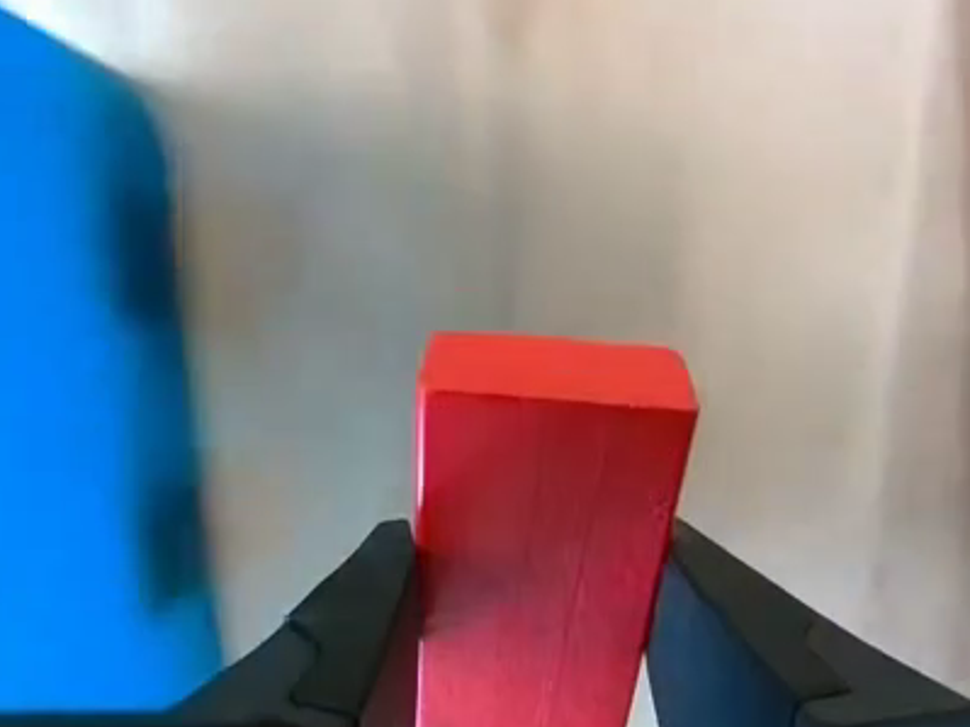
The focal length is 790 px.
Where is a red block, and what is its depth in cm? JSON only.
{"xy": [555, 416], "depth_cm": 8.2}
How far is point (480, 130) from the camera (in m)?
0.138
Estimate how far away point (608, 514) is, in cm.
8.7
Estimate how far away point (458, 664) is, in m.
0.100
